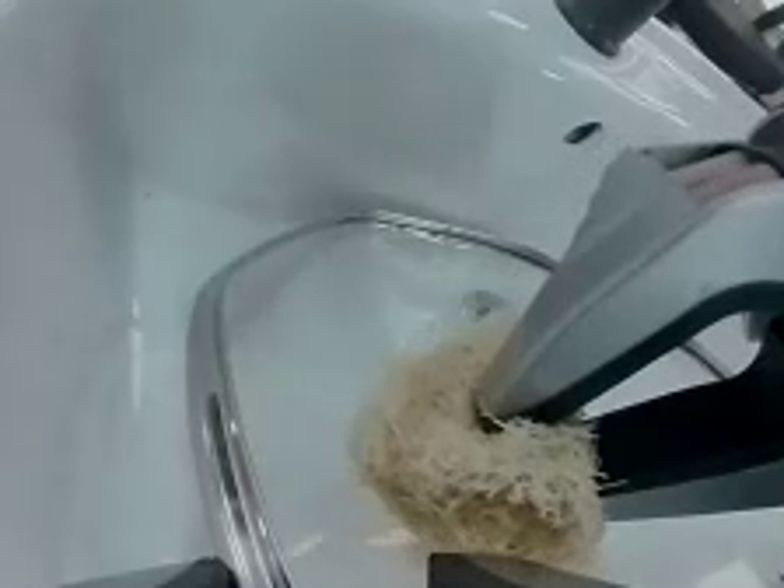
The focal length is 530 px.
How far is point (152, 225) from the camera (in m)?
0.208
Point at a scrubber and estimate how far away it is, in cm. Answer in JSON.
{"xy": [470, 456], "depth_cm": 12.4}
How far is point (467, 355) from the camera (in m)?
0.156
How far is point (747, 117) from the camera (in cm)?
34.5
